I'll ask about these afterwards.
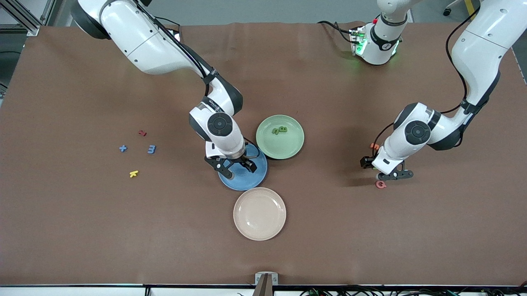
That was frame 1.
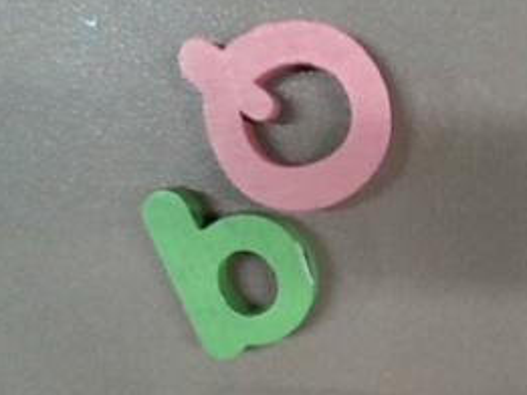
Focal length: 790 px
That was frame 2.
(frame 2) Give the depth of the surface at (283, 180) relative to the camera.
approximately 0.139 m
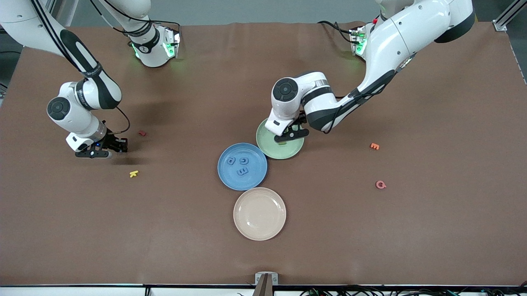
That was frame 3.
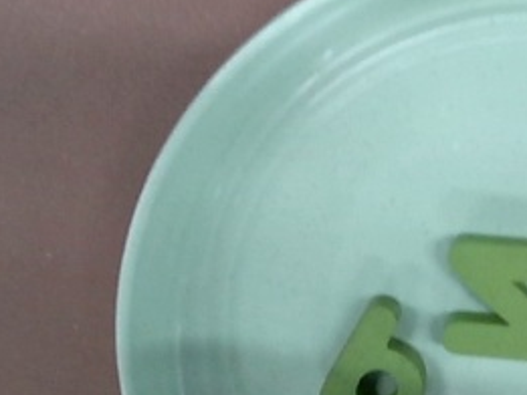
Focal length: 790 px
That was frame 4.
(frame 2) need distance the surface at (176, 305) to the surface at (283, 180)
approximately 0.034 m
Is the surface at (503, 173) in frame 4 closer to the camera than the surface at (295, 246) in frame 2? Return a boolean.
false
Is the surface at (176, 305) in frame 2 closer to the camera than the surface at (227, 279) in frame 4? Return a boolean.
true
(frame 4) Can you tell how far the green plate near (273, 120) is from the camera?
approximately 0.189 m
